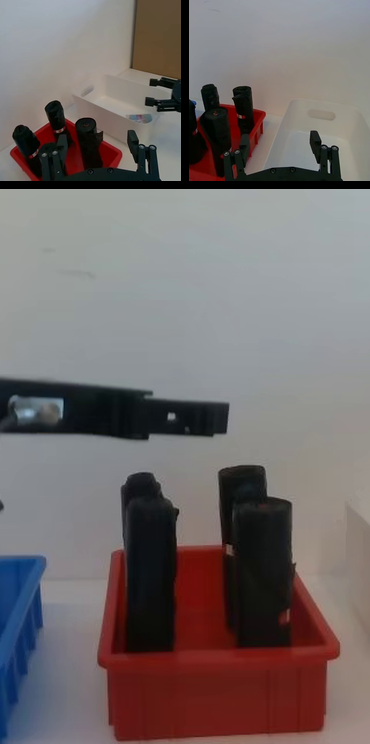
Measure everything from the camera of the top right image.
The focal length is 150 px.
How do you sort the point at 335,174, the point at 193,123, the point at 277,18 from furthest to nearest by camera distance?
1. the point at 277,18
2. the point at 193,123
3. the point at 335,174

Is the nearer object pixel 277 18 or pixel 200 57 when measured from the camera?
pixel 277 18

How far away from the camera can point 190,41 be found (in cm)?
53.0

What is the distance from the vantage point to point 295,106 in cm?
44.7

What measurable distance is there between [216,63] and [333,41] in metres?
0.405

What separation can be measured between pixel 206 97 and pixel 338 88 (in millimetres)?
385

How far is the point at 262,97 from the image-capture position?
1.811ft

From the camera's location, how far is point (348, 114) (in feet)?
1.376

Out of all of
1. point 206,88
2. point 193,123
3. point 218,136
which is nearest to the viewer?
point 218,136

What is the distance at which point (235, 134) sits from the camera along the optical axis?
0.461 m

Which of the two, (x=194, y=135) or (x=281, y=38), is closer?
(x=194, y=135)

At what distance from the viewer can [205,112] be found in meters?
0.281

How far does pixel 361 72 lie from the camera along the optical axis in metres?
0.427

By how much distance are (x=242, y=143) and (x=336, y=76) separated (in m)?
0.379

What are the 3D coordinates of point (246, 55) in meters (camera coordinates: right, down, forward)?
(-0.113, -0.119, 0.498)

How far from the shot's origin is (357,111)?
15.81 inches

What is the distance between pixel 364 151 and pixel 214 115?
331 millimetres

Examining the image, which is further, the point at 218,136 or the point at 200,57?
the point at 200,57

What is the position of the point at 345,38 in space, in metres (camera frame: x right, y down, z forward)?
(0.178, -0.140, 0.404)

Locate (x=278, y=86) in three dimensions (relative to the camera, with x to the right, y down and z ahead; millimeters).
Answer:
(-4, -14, 516)

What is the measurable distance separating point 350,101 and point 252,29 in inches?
14.94

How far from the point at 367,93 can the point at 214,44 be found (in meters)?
0.522

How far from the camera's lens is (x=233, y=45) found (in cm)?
49.5
